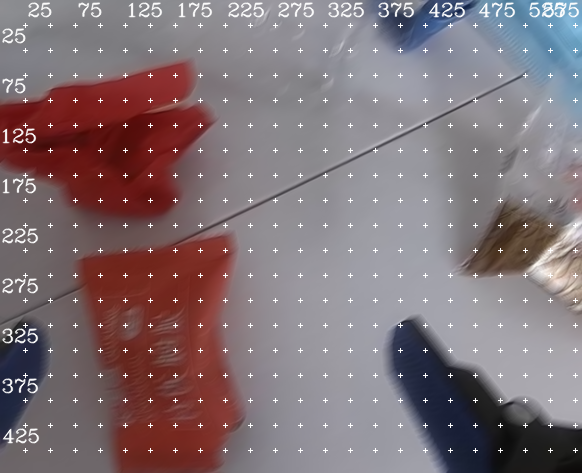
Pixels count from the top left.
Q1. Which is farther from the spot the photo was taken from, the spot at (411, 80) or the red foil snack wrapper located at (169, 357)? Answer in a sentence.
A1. Of the spot at (411, 80) and the red foil snack wrapper located at (169, 357), the more remote from the camera is the spot at (411, 80).

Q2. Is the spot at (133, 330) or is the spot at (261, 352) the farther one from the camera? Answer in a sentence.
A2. Looking at the spot at (133, 330) and the spot at (261, 352), the one further back is the spot at (261, 352).

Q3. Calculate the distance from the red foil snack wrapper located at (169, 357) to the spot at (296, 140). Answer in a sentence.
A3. A straight line from the red foil snack wrapper located at (169, 357) to the spot at (296, 140) would be 10.7 centimeters long.

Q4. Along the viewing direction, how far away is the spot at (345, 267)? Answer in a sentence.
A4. Looking through the camera, the spot at (345, 267) is about 15.8 centimeters away.

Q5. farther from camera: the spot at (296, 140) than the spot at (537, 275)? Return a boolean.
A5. true

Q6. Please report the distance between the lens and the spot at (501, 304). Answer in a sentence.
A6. From the viewpoint of this photo, the spot at (501, 304) is 15.4 centimeters away.

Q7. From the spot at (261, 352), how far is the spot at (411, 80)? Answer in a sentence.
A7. The spot at (261, 352) and the spot at (411, 80) are 14.7 centimeters apart.

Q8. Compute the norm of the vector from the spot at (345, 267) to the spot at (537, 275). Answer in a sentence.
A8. The 3D distance between the spot at (345, 267) and the spot at (537, 275) comes to 7.5 centimeters.

